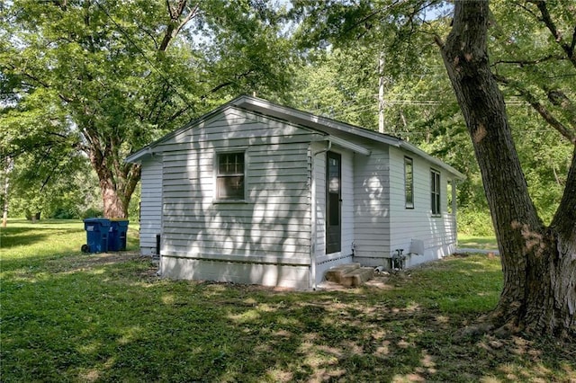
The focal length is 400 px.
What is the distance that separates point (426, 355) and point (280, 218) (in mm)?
4129

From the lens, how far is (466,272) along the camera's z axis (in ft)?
31.0

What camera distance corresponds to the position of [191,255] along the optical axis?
332 inches

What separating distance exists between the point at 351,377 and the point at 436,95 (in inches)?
569

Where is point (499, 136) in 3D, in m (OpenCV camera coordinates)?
(2.23, -0.58, 4.25)

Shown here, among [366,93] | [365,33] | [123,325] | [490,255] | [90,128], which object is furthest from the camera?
[366,93]

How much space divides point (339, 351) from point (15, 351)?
3.25 m

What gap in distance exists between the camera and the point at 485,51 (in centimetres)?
428

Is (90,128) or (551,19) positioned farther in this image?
(90,128)

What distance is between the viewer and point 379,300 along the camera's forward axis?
6383mm

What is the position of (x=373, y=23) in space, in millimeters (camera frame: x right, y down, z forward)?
(1746, -3447, 8281)

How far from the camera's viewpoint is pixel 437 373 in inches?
137

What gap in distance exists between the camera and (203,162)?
8422 millimetres

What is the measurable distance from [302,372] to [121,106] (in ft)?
43.3

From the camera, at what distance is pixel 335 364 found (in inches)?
147

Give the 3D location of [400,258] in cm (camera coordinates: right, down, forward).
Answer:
(266, 158, 948)

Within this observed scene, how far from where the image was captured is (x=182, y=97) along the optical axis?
49.3 feet

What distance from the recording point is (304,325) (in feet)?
16.5

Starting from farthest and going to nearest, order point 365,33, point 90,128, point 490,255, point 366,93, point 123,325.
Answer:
point 366,93
point 90,128
point 490,255
point 365,33
point 123,325

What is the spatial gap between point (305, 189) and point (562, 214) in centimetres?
406

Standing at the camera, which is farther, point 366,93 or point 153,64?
point 366,93

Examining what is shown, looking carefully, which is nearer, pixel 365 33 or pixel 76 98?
pixel 365 33

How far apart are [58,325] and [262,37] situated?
47.1ft
